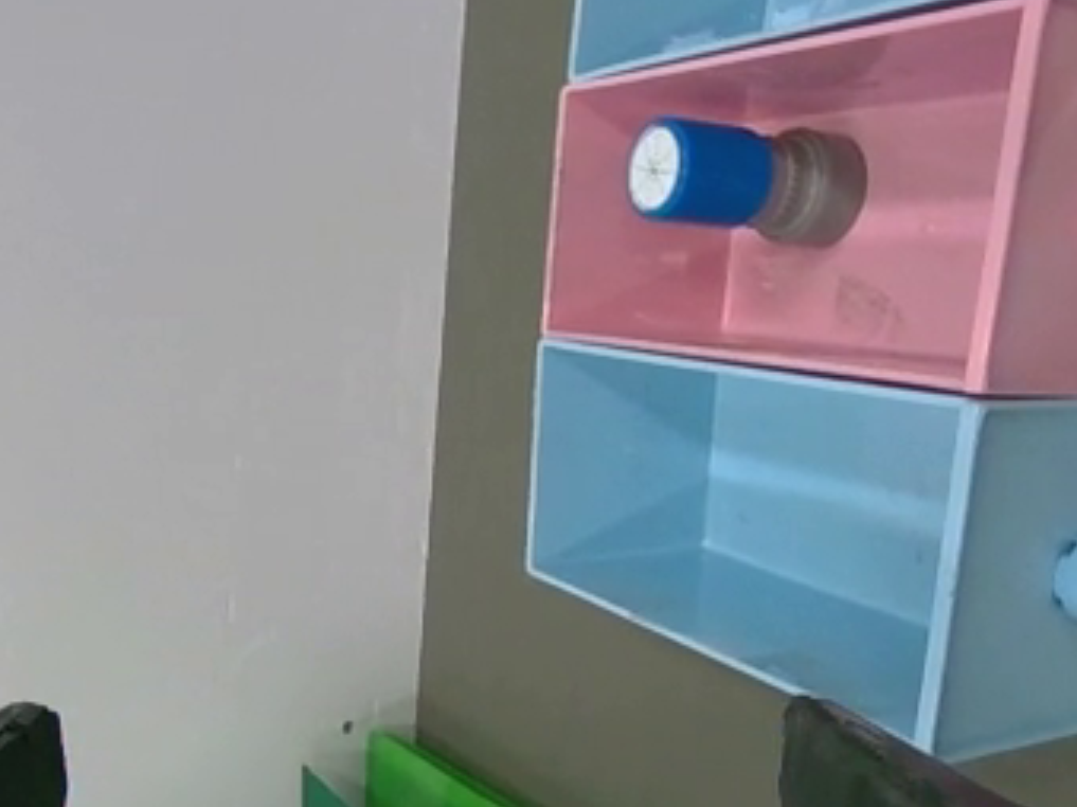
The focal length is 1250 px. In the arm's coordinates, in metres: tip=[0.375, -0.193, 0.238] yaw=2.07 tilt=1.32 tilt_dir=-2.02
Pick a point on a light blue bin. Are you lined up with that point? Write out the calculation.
Light blue bin: at (875, 548)
Where the gripper would land, going straight down: right of the picture
Offset right in the picture: about -0.137 m
Offset up in the picture: about 0.034 m
Picture right, in the arm's axes = (cos(yaw), sin(yaw)) = (cos(2.07), sin(2.07)) = (-0.479, 0.878)
Picture up, in the arm's axes = (-sin(yaw), cos(yaw)) = (-0.878, -0.479)
Move = offset right * picture right + offset up * picture up = -0.137 * (-0.479, 0.878) + 0.034 * (-0.878, -0.479) = (0.036, -0.137) m
Goal = tip + move = (0.375, -0.193) + (0.036, -0.137) = (0.411, -0.330) m
Distance to move = sqrt(0.036^2 + (-0.137)^2) = 0.142 m
Lined up (within 0.02 m)? 0.142 >= 0.02, so no
